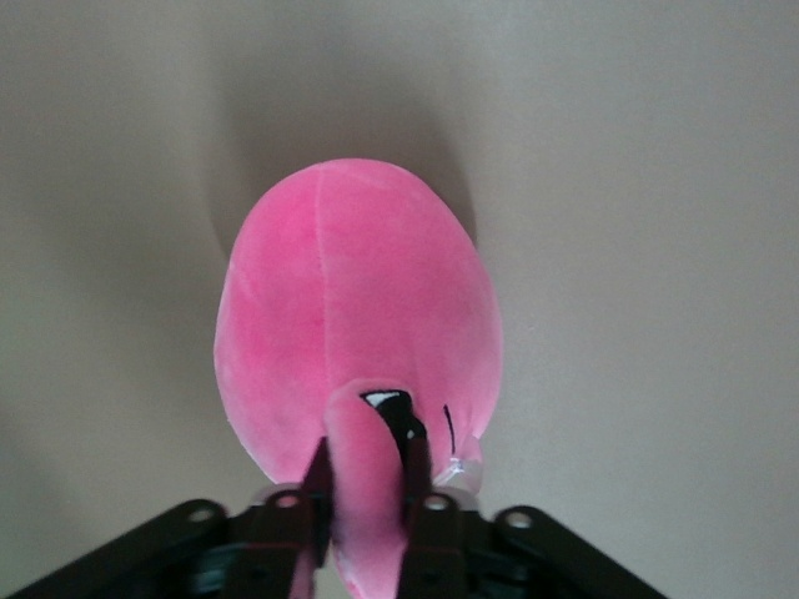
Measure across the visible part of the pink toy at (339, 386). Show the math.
Real size ≈ 12.8 cm
Edge pixels: (250, 452), (489, 277)
Apparent size = √((489 − 250)² + (452 − 277)²) = 296 px
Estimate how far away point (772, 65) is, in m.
0.225
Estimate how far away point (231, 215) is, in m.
0.280
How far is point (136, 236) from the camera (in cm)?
29.0
